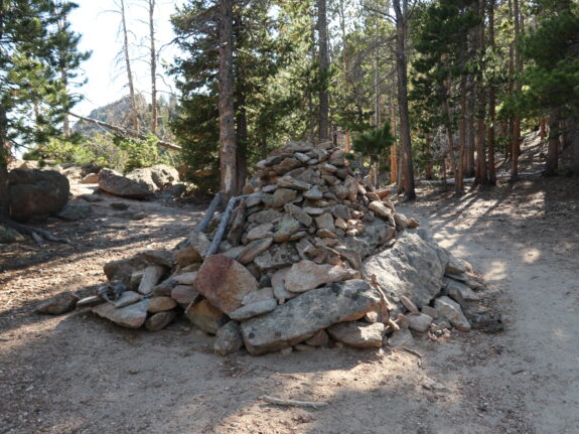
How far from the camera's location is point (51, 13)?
9.19m

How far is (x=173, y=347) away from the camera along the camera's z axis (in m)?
5.58

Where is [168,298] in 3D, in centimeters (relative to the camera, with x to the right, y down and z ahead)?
(-175, 120, 614)

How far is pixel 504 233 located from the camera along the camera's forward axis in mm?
11047

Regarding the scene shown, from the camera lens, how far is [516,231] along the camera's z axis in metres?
11.1

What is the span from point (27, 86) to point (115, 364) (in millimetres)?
5899

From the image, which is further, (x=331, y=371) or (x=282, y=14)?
(x=282, y=14)

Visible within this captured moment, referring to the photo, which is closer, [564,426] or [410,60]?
[564,426]

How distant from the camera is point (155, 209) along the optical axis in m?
16.4

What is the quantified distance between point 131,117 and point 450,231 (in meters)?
20.8

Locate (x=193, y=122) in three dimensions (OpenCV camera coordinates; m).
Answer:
(-3.68, -3.69, 16.21)

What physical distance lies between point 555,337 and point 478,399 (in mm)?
2122

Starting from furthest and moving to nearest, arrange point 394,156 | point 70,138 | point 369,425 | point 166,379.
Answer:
point 394,156
point 70,138
point 166,379
point 369,425

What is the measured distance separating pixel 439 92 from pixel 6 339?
55.1 ft

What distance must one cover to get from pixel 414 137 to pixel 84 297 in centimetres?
2705

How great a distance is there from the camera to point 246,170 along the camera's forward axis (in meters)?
17.2

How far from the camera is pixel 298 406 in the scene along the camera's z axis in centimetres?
412

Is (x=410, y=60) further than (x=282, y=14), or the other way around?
(x=410, y=60)

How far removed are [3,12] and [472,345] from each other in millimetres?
10914

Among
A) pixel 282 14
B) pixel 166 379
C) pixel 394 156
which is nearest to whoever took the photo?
pixel 166 379

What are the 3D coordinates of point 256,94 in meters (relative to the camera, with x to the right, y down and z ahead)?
(-1.23, -4.70, 15.71)

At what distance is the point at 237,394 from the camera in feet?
14.3

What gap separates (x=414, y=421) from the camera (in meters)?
4.01
